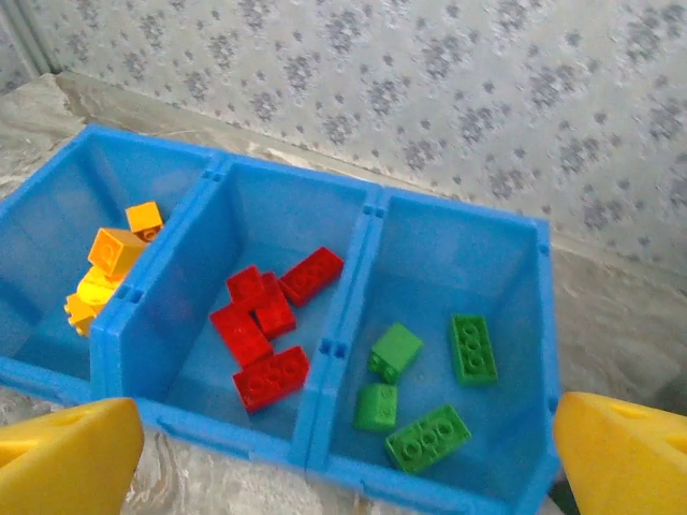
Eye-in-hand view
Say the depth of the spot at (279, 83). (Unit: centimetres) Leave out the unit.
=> 55.6
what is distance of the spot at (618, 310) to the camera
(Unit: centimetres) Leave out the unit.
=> 45.4
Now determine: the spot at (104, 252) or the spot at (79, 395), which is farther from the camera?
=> spot at (104, 252)
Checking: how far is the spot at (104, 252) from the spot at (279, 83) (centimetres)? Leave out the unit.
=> 32.4
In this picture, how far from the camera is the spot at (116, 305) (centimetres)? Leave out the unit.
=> 29.6
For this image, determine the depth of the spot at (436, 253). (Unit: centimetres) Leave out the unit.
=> 41.6
